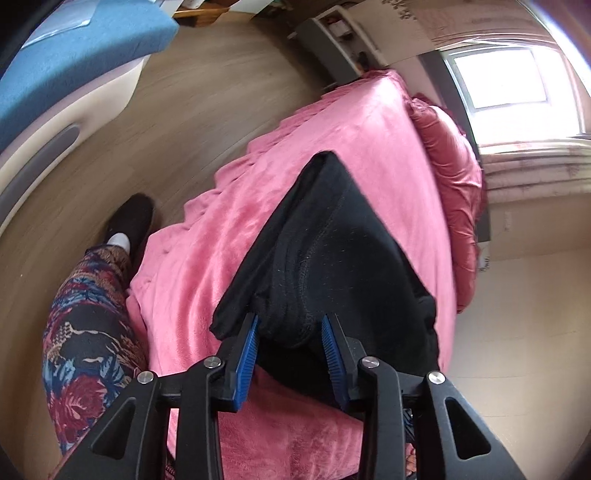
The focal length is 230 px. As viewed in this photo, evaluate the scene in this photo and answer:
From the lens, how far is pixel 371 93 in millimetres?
504

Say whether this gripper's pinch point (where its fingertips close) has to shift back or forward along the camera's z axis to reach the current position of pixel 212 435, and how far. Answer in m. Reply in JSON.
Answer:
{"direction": "back", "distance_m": 0.085}

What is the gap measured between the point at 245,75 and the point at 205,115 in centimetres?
35.6

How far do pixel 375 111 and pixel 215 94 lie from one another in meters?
0.60

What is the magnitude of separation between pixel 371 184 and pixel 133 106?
0.70 metres

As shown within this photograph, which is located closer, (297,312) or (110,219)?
(297,312)

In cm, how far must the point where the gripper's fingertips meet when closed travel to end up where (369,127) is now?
40.7

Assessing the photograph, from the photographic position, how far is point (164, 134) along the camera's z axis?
53.8 cm

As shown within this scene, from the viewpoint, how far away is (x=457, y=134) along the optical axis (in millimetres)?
840

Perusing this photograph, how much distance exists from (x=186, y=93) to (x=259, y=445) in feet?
2.96

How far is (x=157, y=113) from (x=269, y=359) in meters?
0.75

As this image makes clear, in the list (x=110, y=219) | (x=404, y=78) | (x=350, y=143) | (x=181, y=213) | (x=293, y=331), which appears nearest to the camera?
(x=293, y=331)

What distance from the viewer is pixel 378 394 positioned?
0.06 meters

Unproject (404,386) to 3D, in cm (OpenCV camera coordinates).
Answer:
(4.2, 4.7, 6.4)

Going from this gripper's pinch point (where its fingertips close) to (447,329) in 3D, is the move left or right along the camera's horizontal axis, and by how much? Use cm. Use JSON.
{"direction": "right", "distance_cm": 76.3}

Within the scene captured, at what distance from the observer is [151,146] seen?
51.3cm

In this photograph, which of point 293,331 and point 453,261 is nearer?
point 293,331

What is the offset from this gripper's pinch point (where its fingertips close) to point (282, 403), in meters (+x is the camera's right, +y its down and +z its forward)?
(-0.005, 0.074, 0.014)

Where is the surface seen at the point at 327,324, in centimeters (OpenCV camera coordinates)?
(1.9, 3.3, 10.7)

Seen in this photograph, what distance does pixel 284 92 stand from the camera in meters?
0.93

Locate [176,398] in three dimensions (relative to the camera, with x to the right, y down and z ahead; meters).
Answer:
(-0.039, 0.049, 0.061)

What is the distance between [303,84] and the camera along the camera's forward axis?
104.4cm

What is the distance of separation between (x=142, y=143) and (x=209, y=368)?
0.68 metres

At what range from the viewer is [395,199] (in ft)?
1.22

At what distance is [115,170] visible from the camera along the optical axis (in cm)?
43.9

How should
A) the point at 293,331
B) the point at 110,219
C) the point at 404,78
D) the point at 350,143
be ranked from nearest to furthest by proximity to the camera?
the point at 293,331
the point at 350,143
the point at 110,219
the point at 404,78

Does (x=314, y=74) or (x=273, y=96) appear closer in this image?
(x=273, y=96)
